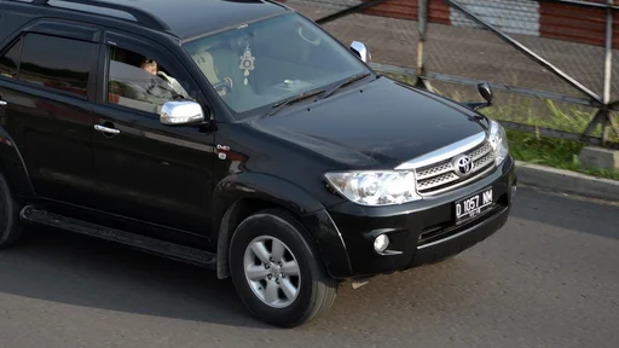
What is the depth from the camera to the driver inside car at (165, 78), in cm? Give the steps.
Edges: (144, 59), (190, 98)
Actual size parallel to the image plane ≈ 36.3 cm
Size in pixels = √((190 - 144)² + (98 - 59)²) = 60 px
Focal length ≈ 1330 px
Distance = focal length × actual size / size in pixels = 1330 × 36.3 / 60 = 804.6 cm
